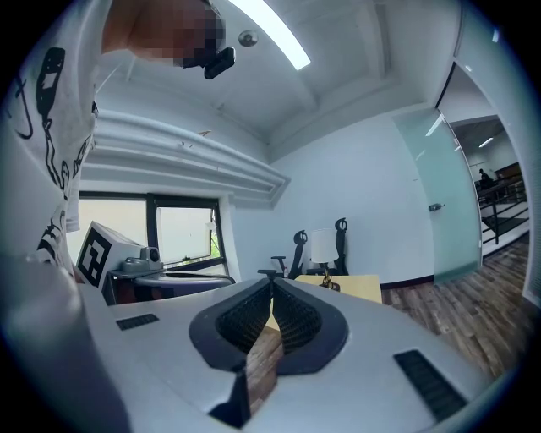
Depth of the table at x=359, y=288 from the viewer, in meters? About 0.59m
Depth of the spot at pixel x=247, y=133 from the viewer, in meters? About 2.27m
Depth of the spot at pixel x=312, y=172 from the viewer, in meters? About 1.98m
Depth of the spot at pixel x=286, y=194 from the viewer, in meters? About 2.30m
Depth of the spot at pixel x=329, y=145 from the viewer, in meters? About 1.80m
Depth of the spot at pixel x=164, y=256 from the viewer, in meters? About 1.32m
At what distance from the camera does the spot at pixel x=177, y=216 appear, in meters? About 1.48m
